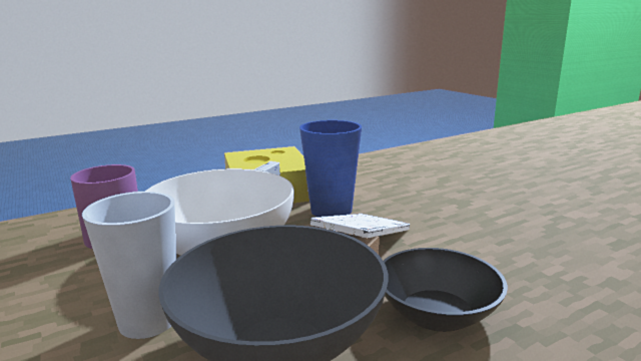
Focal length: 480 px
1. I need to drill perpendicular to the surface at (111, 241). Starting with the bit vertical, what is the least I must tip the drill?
84 degrees
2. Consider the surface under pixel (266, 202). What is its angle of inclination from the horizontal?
58 degrees
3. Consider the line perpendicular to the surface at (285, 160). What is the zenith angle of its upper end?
0 degrees
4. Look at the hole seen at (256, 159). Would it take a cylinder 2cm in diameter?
Yep
